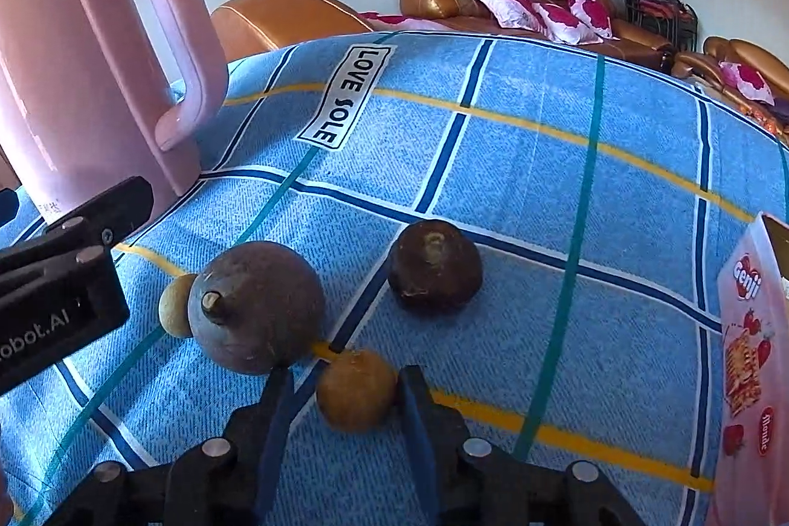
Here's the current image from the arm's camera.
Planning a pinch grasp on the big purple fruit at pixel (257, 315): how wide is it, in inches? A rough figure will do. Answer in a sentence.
The estimated width of the big purple fruit at pixel (257, 315) is 2 inches.

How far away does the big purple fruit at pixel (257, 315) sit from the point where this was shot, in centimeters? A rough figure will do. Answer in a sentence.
The big purple fruit at pixel (257, 315) is at a depth of 11 centimeters.

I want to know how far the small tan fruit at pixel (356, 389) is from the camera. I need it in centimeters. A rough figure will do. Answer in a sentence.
The estimated depth of the small tan fruit at pixel (356, 389) from the camera is 11 centimeters.

